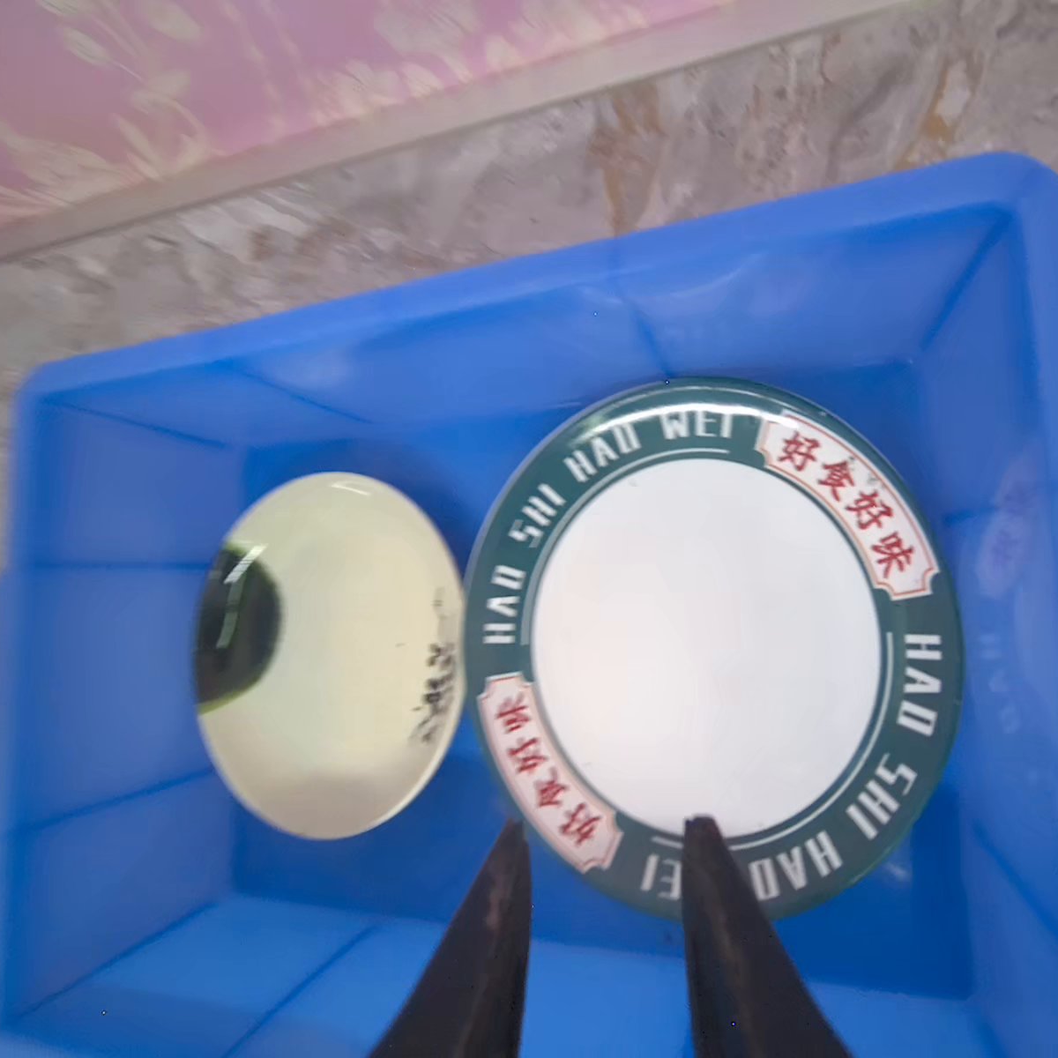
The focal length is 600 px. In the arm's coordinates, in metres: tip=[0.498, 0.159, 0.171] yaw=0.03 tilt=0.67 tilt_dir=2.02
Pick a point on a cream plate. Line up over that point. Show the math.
Cream plate: pixel (329, 655)
Where the gripper would land: (710, 709)
Gap right in the image ≈ -0.180 m
Gap up in the image ≈ 0.014 m
Image right, in the arm's axes = (cos(yaw), sin(yaw)) = (cos(0.03), sin(0.03)) = (1.000, 0.030)
Image up, in the arm's axes = (-sin(yaw), cos(yaw)) = (-0.030, 1.000)
Move = gap right × image right + gap up × image up = -0.180 × (1.000, 0.030) + 0.014 × (-0.030, 1.000) = (-0.180, 0.009) m
Target = tip + move = (0.498, 0.159) + (-0.180, 0.009) = (0.318, 0.168) m
Length of the move = √((-0.180)² + 0.009²) = 0.180 m
Lined up to begin with (within 0.02 m)? 0.180 ≥ 0.02, so no
